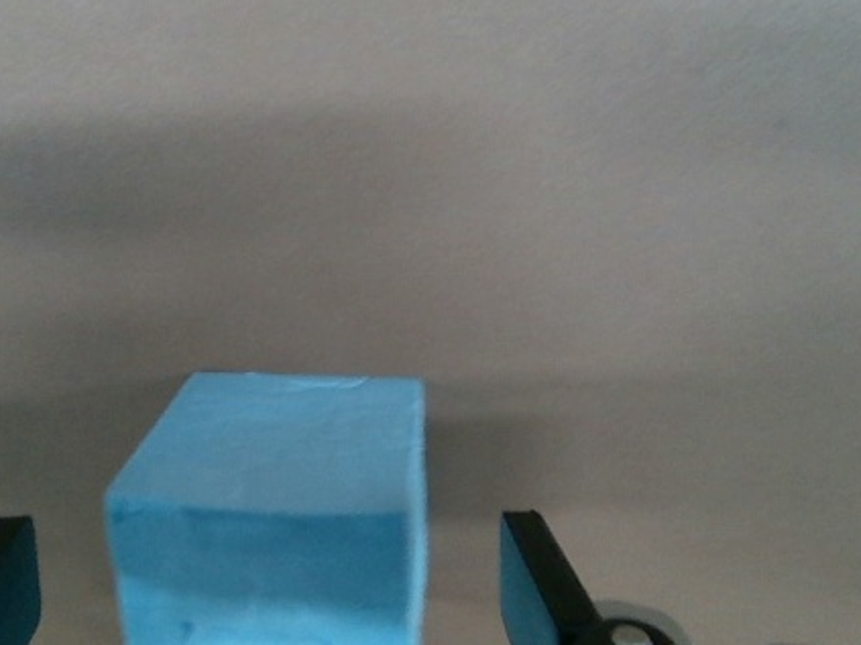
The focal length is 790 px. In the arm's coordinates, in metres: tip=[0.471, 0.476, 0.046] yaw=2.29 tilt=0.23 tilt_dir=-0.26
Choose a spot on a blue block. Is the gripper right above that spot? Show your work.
Blue block: pixel (269, 546)
Going straight down, the gripper lands at: (270, 531)
Offset right in the image ≈ 0.004 m
Offset up in the image ≈ 0.011 m
Image right, in the arm's axes = (cos(yaw), sin(yaw)) = (cos(2.29), sin(2.29)) = (-0.659, 0.752)
Image up, in the arm's axes = (-sin(yaw), cos(yaw)) = (-0.752, -0.659)
Move = offset right × image right + offset up × image up = 0.004 × (-0.659, 0.752) + 0.011 × (-0.752, -0.659) = (-0.011, -0.004) m
Goal = tip + move = (0.471, 0.476) + (-0.011, -0.004) = (0.460, 0.472) m
Length of the move = √((-0.011)² + (-0.004)²) = 0.012 m
Lined up (within 0.02 m)? 0.012 < 0.02, so yes
